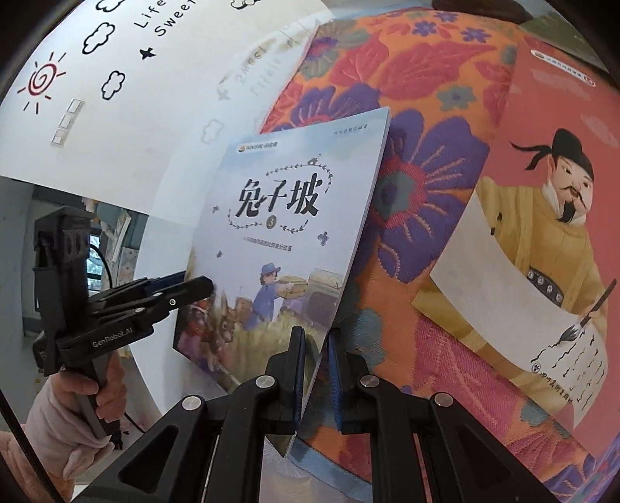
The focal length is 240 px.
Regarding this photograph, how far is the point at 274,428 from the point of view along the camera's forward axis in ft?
0.206

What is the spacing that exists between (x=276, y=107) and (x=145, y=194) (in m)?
1.176

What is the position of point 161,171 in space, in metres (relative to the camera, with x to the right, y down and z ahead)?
(-0.797, -0.535, 0.994)

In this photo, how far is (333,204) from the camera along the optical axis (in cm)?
12.4

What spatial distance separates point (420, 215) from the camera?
0.355 ft

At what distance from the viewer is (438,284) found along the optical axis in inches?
3.90

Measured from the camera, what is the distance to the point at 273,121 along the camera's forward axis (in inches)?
7.55

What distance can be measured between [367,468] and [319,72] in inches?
12.27

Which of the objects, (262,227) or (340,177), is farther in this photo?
(262,227)

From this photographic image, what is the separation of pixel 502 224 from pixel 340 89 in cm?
15.9

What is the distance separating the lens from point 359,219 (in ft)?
0.389

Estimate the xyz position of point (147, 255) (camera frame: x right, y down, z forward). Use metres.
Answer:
(-0.311, -0.033, 0.369)

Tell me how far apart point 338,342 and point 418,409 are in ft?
0.157

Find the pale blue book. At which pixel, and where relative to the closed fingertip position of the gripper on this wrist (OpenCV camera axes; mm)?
[278, 231], offset (-22, -62, 17)

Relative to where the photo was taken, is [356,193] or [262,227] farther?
[262,227]

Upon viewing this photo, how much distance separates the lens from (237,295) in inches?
6.28

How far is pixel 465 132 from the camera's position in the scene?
3.76 inches

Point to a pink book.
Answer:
[550,240]

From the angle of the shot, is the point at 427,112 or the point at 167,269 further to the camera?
the point at 167,269
